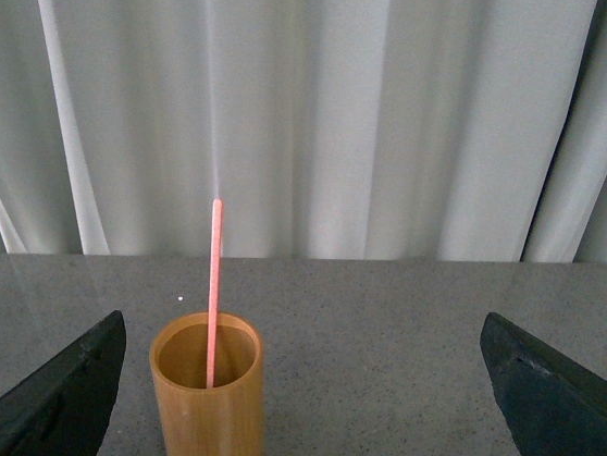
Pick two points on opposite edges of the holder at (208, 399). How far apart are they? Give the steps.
Actual size ≈ 7.5 cm
Edge pixels: (156, 397), (261, 397)
Size in the image = 261 - 156 = 105 px
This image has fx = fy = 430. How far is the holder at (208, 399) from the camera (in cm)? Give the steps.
Depth = focal length × actual size / size in the image = 430 × 7.5 / 105 = 30.7 cm
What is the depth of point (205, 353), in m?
0.356
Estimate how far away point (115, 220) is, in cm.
62.2
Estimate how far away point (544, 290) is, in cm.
57.1
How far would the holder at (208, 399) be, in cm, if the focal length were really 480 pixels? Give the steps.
Depth = focal length × actual size / size in the image = 480 × 7.5 / 105 = 34.3 cm
